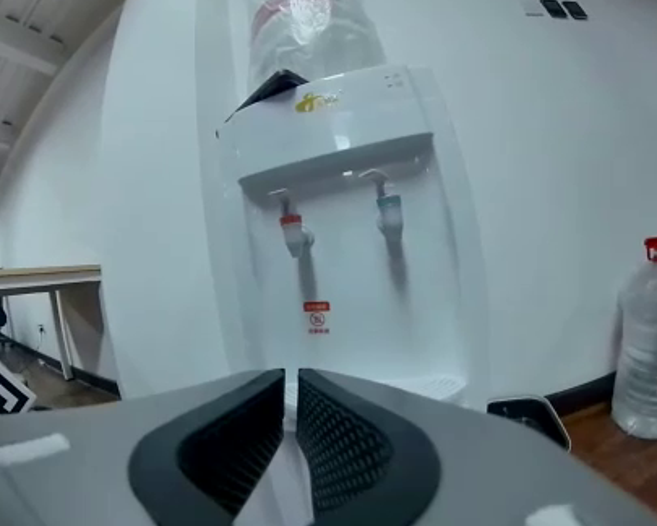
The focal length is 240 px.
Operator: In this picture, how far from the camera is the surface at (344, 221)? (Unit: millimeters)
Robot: 302 mm
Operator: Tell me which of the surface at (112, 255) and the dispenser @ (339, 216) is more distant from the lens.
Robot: the surface at (112, 255)
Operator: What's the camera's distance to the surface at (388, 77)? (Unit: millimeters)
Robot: 247 mm
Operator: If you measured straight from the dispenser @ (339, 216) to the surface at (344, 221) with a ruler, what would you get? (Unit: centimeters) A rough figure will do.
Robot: 1 cm
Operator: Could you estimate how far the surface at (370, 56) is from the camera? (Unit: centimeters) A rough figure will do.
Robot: 33 cm
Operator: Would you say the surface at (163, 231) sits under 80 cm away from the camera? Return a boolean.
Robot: true
